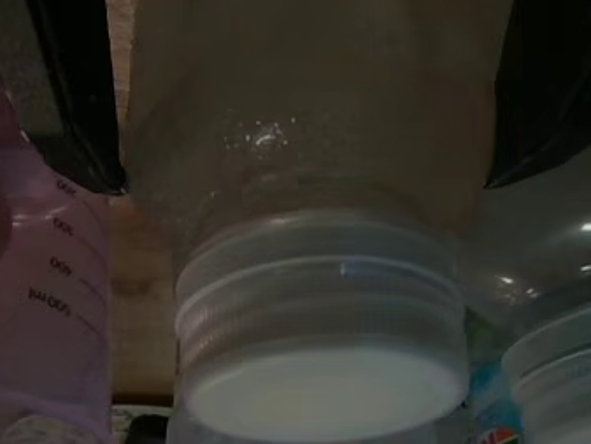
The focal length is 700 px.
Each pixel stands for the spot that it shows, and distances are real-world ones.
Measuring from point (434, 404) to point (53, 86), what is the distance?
5.8 cm

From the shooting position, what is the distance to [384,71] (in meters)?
0.085

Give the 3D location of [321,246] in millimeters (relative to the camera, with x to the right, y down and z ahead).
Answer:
(3, 3, 74)

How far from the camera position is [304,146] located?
0.260 feet

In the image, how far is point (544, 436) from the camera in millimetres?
111

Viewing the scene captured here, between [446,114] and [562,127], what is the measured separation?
14mm

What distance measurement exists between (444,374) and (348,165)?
2.6 cm

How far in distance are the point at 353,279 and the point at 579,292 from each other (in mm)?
62

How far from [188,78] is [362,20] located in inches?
0.89

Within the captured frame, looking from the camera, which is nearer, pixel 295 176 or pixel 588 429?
pixel 295 176

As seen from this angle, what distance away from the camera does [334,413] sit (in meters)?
0.085

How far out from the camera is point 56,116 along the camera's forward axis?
0.079m

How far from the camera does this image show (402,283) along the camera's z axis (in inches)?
2.96

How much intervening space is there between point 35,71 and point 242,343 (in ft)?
0.120

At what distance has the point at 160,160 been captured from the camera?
0.088 m

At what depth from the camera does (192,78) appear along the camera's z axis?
0.088m

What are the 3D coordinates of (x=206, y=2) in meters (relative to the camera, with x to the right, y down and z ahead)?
(-0.012, -0.028, 0.091)

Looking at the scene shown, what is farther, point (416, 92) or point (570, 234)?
point (570, 234)

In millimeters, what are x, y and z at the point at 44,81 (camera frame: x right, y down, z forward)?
(-27, -15, 75)

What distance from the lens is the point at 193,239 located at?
3.34 inches

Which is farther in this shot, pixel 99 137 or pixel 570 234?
pixel 570 234
